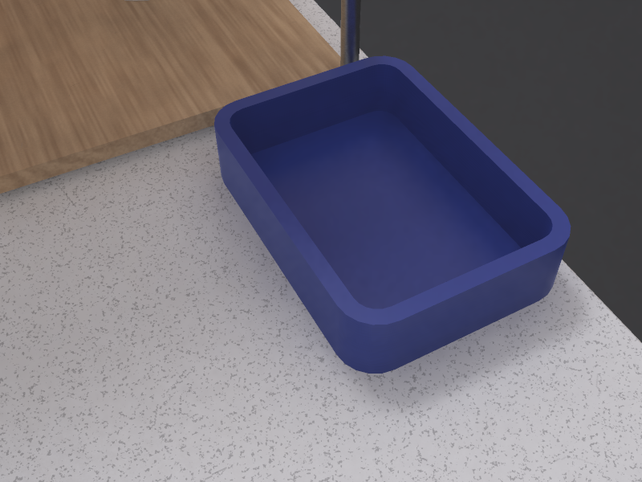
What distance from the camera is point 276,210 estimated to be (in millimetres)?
314

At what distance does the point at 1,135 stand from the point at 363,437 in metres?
0.23

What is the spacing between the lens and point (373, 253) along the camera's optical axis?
336 mm

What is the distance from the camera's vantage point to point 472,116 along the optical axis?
4.699 feet

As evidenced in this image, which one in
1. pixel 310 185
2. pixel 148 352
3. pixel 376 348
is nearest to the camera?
pixel 376 348

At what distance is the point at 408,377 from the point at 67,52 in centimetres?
26.1

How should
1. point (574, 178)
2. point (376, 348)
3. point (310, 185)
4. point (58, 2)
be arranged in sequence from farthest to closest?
point (574, 178)
point (58, 2)
point (310, 185)
point (376, 348)

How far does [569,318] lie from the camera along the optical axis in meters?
0.32

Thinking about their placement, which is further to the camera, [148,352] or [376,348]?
[148,352]

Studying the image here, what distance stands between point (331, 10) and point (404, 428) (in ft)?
4.94

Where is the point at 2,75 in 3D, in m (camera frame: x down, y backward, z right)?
(-0.087, -0.409, -0.167)

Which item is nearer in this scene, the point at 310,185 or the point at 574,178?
the point at 310,185

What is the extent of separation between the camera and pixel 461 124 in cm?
34.9

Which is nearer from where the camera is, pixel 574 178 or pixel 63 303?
pixel 63 303

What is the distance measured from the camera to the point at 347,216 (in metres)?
0.35

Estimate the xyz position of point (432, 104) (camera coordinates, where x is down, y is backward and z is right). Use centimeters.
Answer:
(-6.3, -36.0, 5.2)

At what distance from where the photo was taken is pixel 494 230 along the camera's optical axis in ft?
1.13

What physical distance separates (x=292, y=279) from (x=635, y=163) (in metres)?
1.17

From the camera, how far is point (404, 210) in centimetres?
35.3

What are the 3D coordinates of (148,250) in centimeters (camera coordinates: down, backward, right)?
(0.4, -34.2, -7.5)

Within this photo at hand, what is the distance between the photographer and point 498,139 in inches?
54.63

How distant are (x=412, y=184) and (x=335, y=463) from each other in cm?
14.3

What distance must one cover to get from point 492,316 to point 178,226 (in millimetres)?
143
